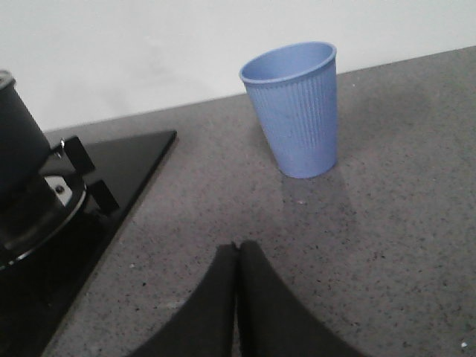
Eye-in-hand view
Need the left-right offset of the light blue ribbed cup wrt the fingertips.

right 39 mm

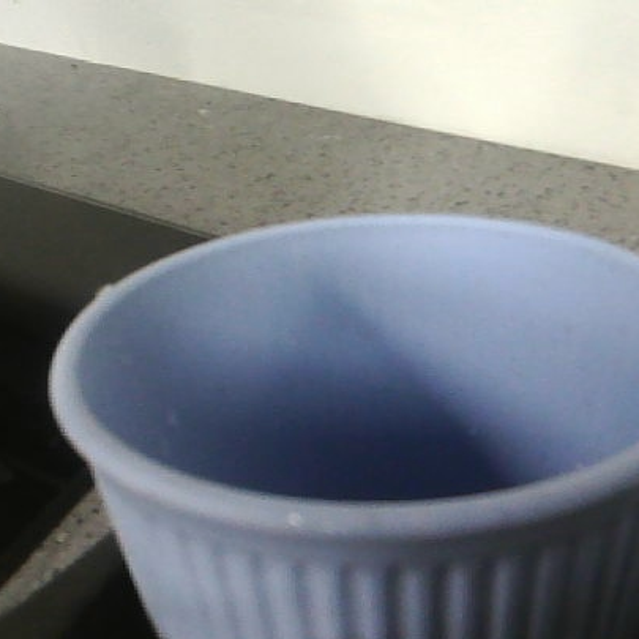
Need the left-right offset of the light blue ribbed cup wrt the fingertips.

left 3 mm

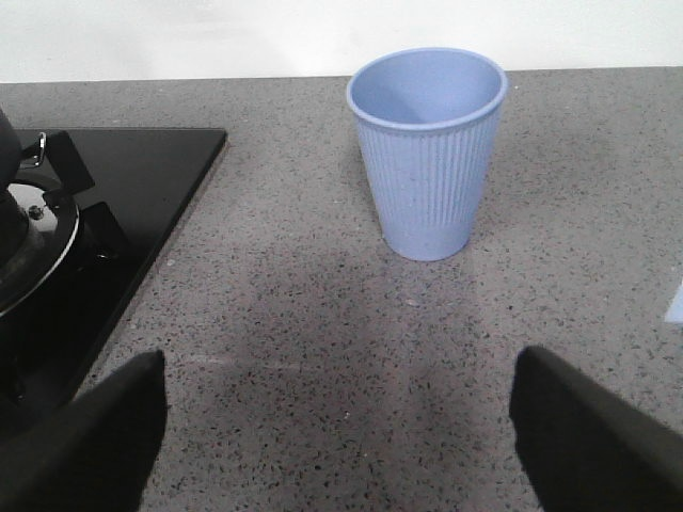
Need the left-right offset of the light blue ribbed cup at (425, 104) wrt the fingertips.

right 51 mm

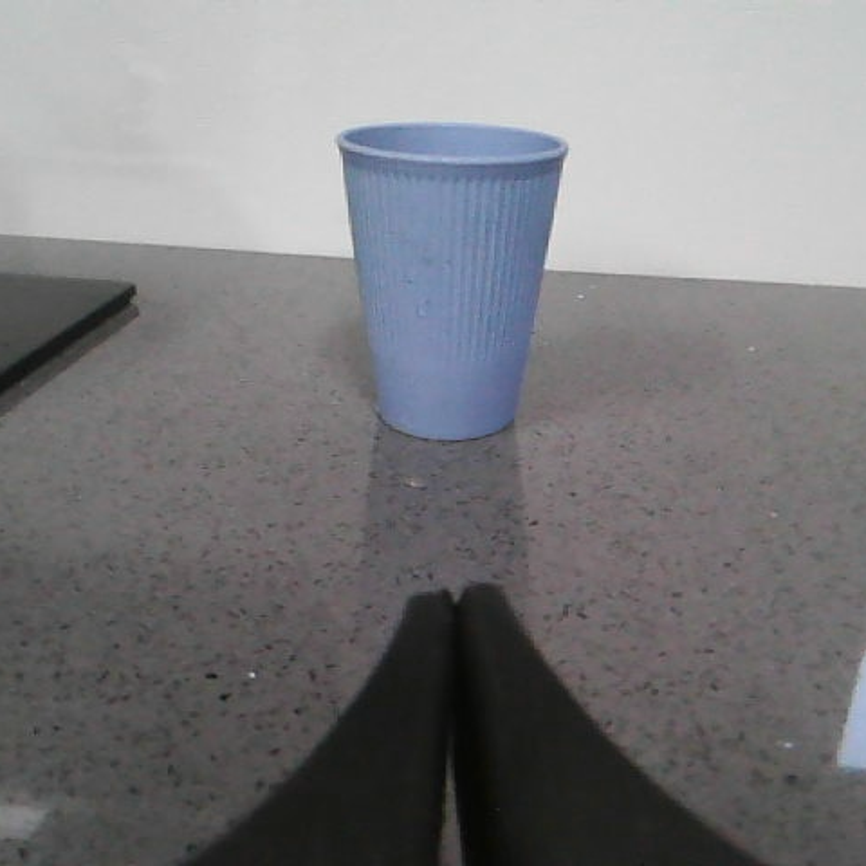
Need the left-right offset of the light blue ribbed cup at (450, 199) wrt the fingertips.

left 2 mm

